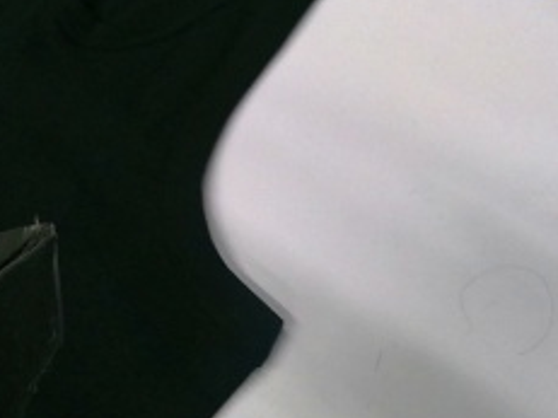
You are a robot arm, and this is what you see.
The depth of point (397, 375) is 17.3 cm.
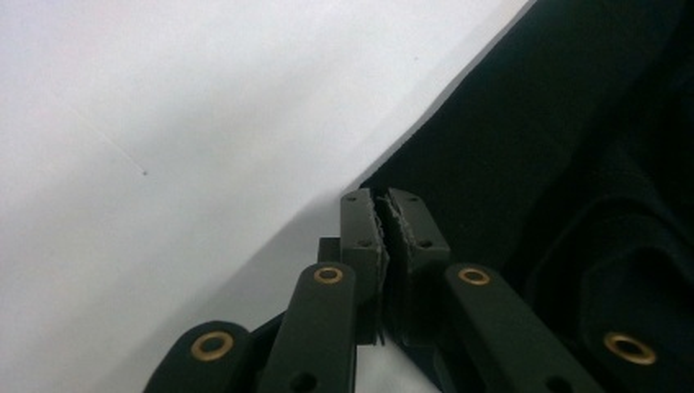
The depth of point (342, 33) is 14.1 cm.
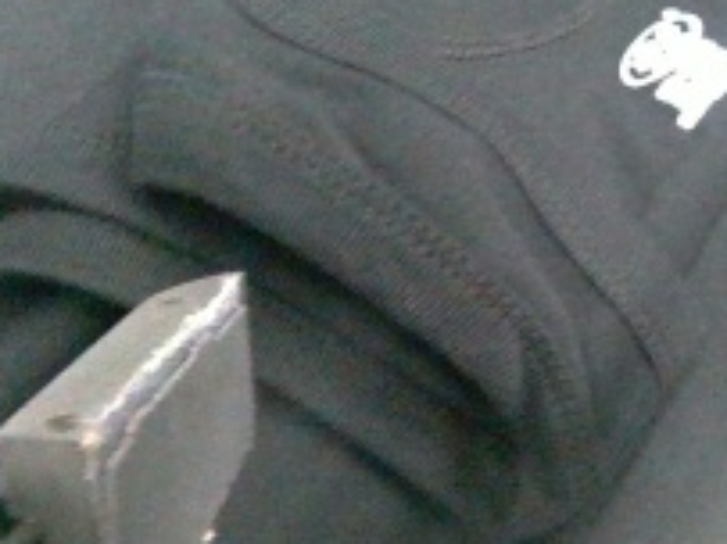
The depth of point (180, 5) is 13.5 cm.
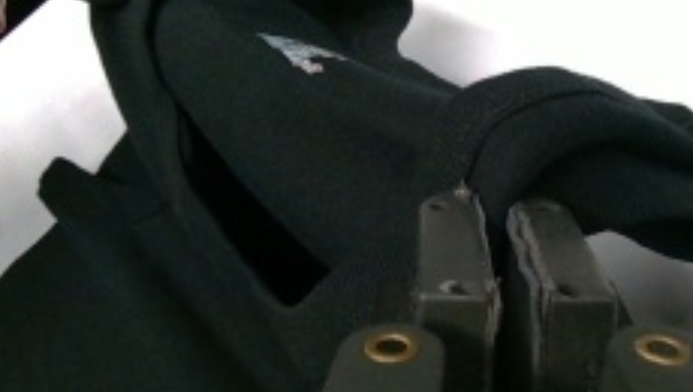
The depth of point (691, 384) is 5.9 cm.
